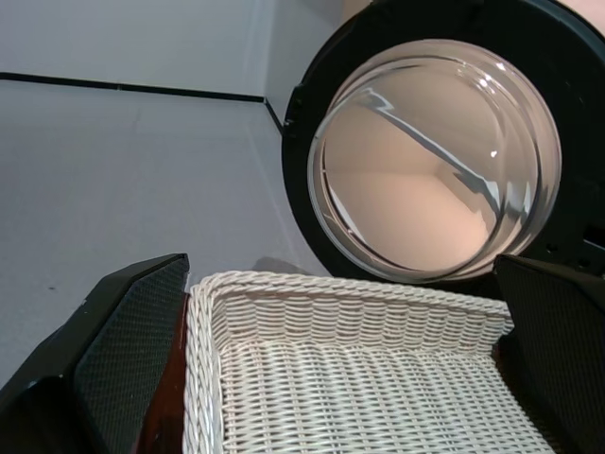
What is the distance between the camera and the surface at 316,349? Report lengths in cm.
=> 33.8cm
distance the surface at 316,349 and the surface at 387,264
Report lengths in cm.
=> 19.4cm
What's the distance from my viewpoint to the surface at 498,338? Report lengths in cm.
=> 40.6cm
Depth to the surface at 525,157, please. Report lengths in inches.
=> 14.6in
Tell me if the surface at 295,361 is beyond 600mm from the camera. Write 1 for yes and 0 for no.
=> 0
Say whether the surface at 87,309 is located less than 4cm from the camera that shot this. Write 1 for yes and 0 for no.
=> 0
